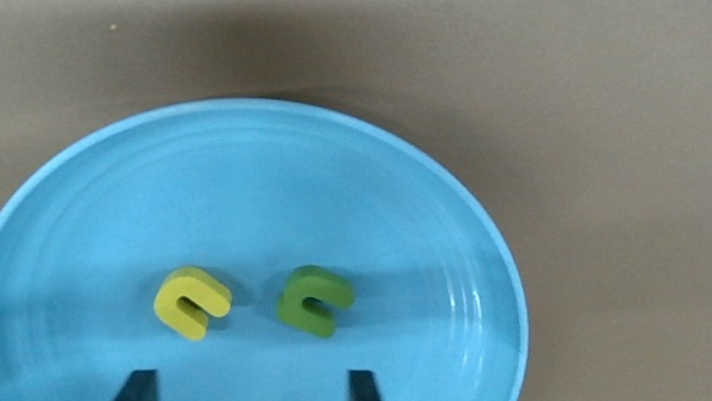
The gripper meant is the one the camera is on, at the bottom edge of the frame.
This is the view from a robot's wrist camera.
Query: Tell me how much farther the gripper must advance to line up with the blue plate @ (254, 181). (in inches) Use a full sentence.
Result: The axial distance from the jaws to the blue plate @ (254, 181) is 1.2 inches.
